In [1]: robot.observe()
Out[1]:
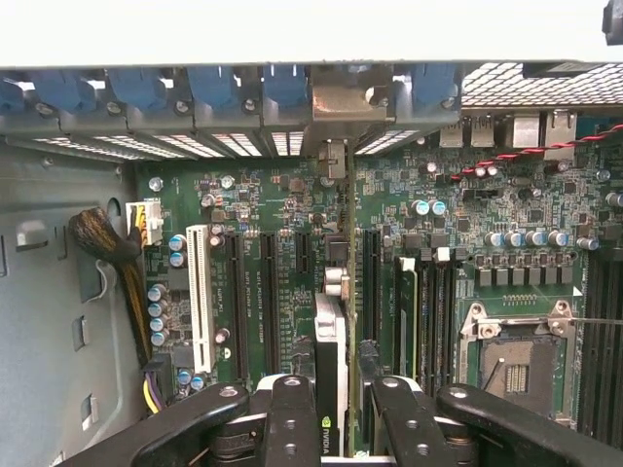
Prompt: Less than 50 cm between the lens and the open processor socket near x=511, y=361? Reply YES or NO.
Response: YES

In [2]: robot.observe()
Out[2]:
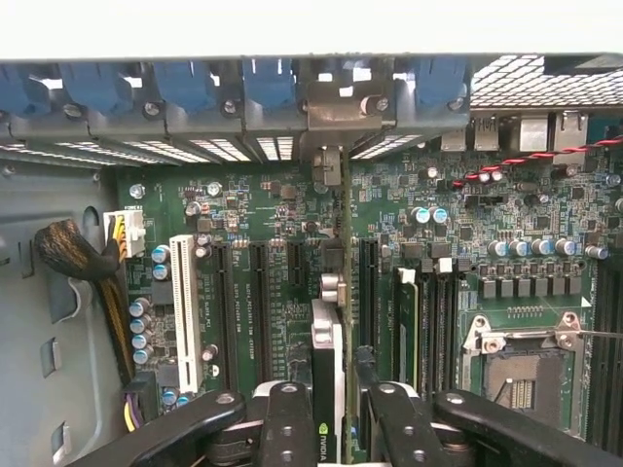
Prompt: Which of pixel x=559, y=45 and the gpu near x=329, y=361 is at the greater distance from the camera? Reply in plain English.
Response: I think the gpu near x=329, y=361.

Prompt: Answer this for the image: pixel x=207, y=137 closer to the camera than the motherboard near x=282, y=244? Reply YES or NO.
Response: YES

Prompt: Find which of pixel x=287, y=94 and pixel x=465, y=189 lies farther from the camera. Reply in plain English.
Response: Pixel x=465, y=189 is further away.

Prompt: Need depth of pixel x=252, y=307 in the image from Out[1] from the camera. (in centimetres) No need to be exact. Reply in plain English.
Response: About 24 cm.

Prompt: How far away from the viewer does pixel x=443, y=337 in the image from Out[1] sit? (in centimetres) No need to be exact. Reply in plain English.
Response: 24 cm, roughly.

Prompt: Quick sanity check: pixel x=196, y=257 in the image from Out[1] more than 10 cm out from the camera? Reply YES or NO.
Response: YES

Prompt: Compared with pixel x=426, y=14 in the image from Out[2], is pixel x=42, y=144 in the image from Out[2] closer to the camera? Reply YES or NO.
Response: NO

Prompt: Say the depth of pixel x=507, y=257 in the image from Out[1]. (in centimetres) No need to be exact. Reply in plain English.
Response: It's 24 cm away.

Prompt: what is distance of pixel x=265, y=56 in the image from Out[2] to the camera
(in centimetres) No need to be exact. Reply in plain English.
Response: Pixel x=265, y=56 in the image from Out[2] sits about 6 cm away.

